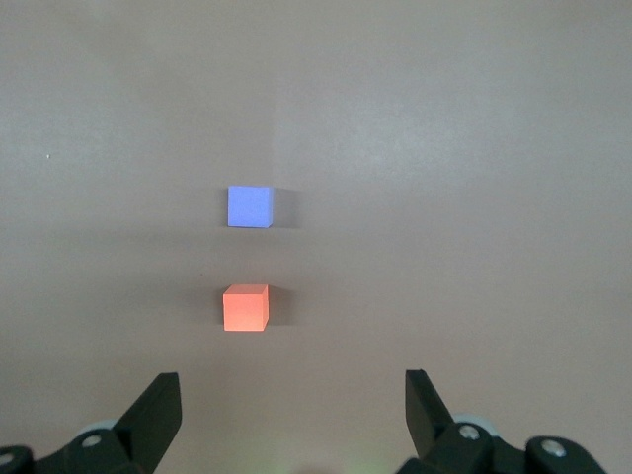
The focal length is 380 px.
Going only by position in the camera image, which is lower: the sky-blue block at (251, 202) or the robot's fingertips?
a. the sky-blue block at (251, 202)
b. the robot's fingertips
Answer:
b.
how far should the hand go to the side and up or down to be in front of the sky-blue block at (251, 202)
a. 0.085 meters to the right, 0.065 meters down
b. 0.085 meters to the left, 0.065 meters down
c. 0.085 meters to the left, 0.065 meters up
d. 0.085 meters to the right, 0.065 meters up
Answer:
c.
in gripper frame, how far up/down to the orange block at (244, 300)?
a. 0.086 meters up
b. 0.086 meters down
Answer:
b.
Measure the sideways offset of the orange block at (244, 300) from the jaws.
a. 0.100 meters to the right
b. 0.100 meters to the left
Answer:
b.
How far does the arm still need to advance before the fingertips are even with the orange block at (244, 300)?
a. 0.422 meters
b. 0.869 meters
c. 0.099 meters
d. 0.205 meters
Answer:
a.
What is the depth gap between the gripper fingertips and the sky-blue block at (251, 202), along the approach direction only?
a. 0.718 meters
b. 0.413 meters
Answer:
b.
